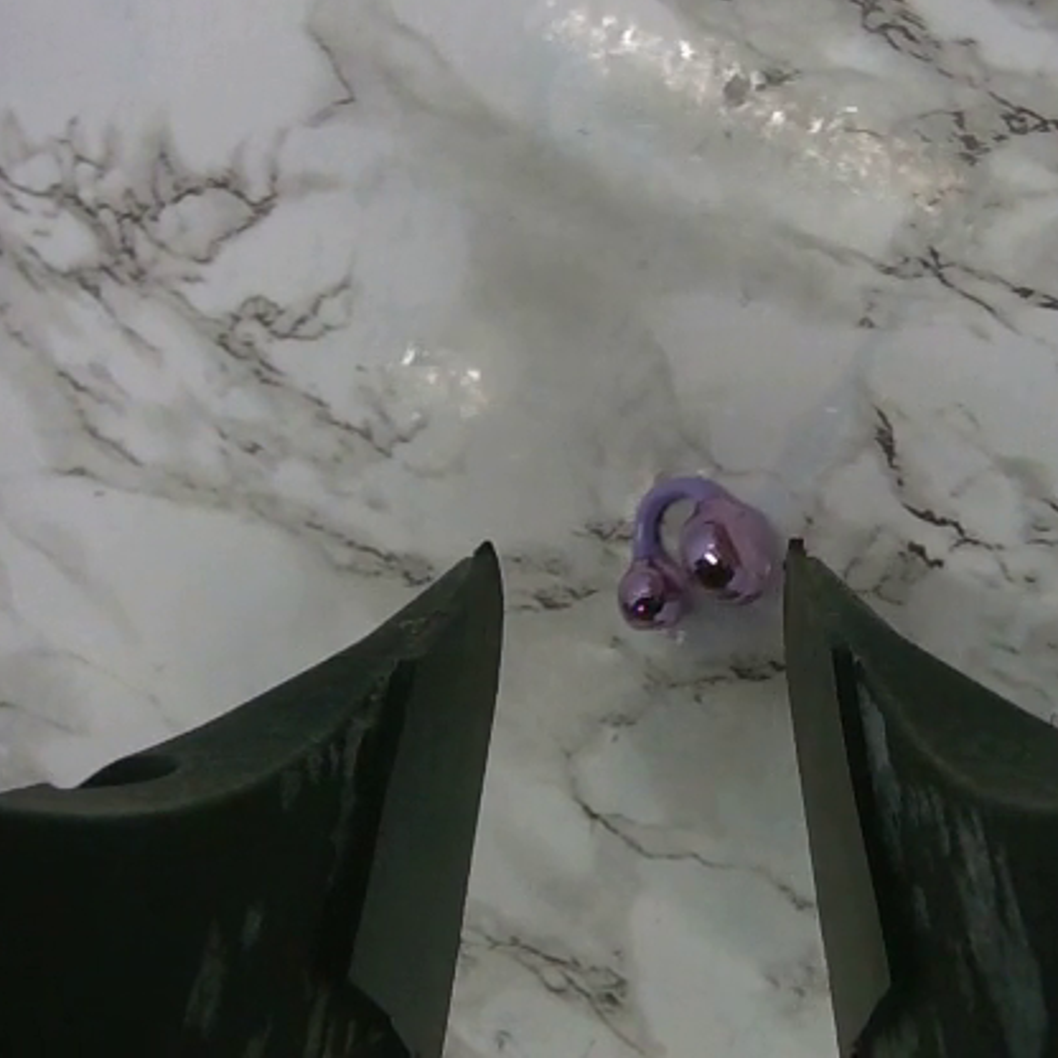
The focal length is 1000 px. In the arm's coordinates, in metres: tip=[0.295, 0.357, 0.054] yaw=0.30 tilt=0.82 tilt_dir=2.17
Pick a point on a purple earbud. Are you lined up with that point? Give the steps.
Purple earbud: pixel (728, 537)
Spot straight below the gripper: (686, 555)
Offset right in the picture ≈ 0.007 m
Offset up in the picture ≈ 0.003 m
Picture right, in the arm's axes = (cos(yaw), sin(yaw)) = (cos(0.30), sin(0.30)) = (0.955, 0.296)
Picture up, in the arm's axes = (-sin(yaw), cos(yaw)) = (-0.296, 0.955)
Move = offset right × picture right + offset up × picture up = 0.007 × (0.955, 0.296) + 0.003 × (-0.296, 0.955) = (0.006, 0.005) m
Target = tip + move = (0.295, 0.357) + (0.006, 0.005) = (0.301, 0.362) m
Length of the move = √(0.006² + 0.005²) = 0.008 m
Lined up (within 0.02 m)? 0.008 < 0.02, so yes
